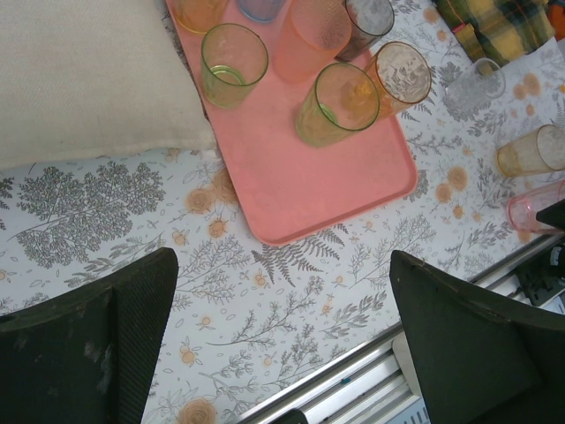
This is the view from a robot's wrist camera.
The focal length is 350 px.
Which way is the tray at (x=297, y=189) from the fingertips, left or right, and how far?
right 0.019 metres
Looking at this frame, how far are the fingertips from the pillow at (x=97, y=83)?
0.239 metres
how far away is the tray at (x=297, y=189) from the camera in this shot
0.453 metres
